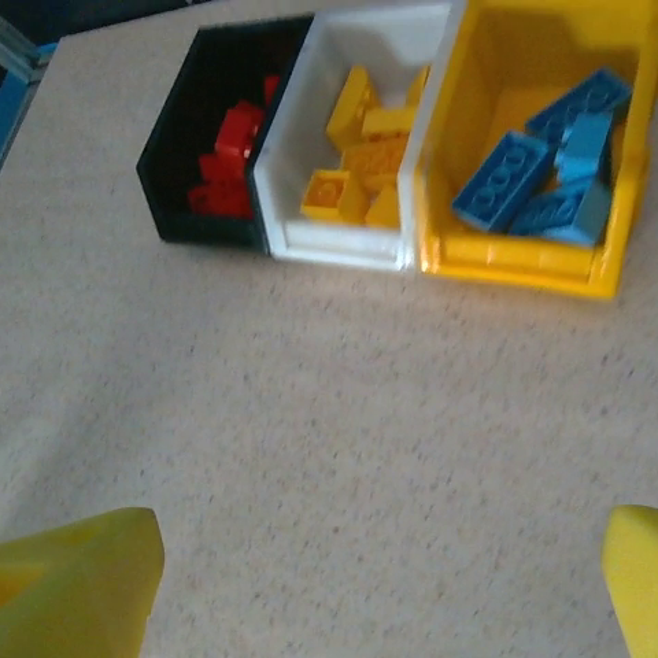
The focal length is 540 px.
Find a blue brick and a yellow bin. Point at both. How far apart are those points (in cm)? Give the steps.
Blue brick: at (517, 165), depth ~ 33.8 cm
Yellow bin: at (524, 51), depth ~ 36.5 cm
Gap across the image ~ 8.8 cm
Depth gap = 36.5 - 33.8 = 2.7 cm
Distance = sqrt(gap across the image**2 + depth gap**2) = sqrt(8.8**2 + 2.7**2) = 9.2 cm
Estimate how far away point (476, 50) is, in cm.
35.0
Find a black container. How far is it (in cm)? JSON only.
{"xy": [228, 62], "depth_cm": 45.7}
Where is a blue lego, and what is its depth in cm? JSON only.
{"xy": [569, 213], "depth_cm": 30.3}
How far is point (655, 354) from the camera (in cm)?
30.9
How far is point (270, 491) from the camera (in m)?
0.376
